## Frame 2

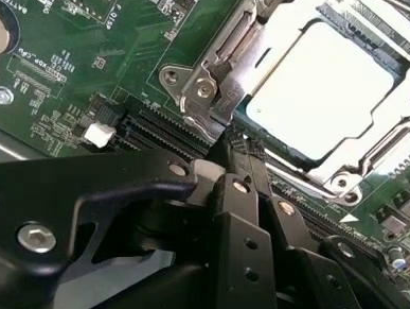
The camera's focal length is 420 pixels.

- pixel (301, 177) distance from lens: 0.18 m
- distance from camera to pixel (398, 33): 0.15 m
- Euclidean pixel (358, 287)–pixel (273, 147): 0.08 m
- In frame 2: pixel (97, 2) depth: 0.15 m
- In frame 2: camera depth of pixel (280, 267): 0.10 m
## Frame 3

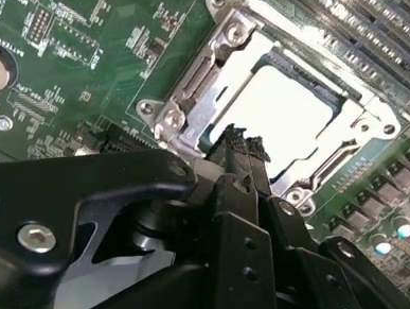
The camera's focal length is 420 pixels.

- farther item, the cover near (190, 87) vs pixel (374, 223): pixel (374, 223)
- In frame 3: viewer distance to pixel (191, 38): 0.18 m
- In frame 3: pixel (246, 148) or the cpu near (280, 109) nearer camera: pixel (246, 148)
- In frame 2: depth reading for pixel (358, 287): 0.10 m
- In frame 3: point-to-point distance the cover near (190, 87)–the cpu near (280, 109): 0.04 m
